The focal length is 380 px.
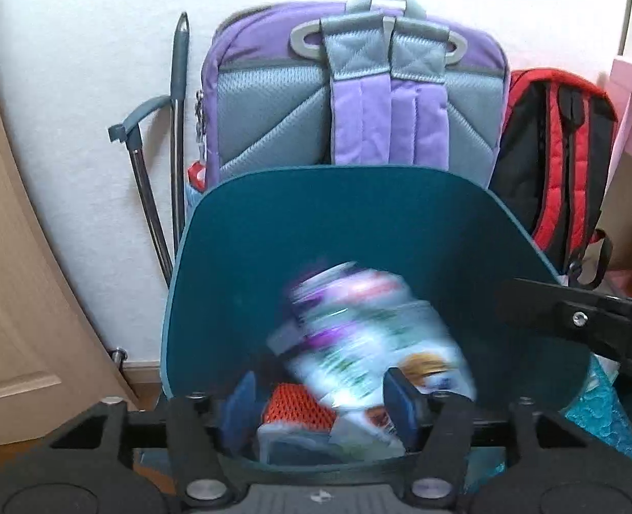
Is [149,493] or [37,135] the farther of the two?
[37,135]

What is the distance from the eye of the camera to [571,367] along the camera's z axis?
0.547 feet

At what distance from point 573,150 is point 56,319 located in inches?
35.62

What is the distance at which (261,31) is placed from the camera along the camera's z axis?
0.268m

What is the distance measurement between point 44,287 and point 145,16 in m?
0.442

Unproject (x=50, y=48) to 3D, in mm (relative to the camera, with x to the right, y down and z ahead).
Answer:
(-370, -302, 383)

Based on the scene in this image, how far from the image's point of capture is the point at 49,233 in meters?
0.571

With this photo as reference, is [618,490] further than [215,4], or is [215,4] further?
[215,4]

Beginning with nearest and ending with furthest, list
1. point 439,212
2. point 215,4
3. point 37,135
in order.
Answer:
point 439,212 < point 215,4 < point 37,135

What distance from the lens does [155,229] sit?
0.517 meters

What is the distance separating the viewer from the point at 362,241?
0.344 m

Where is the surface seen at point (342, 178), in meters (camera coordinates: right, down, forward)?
(0.021, -0.064, 0.308)

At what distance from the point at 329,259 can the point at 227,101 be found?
0.167m

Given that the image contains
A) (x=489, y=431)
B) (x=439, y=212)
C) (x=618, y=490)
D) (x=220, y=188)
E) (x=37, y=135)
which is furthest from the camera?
(x=37, y=135)

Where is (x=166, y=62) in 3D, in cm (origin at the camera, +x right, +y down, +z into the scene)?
(-20.0, -26.5, 44.3)

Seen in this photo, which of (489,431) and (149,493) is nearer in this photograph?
(149,493)

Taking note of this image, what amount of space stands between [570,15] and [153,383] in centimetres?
118.2

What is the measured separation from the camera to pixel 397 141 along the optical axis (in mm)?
329

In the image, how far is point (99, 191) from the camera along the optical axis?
1.785ft

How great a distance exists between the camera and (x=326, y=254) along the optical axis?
345mm

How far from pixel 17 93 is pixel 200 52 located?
0.296 meters

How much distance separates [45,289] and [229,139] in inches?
17.43

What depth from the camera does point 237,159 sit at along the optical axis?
33.4 cm
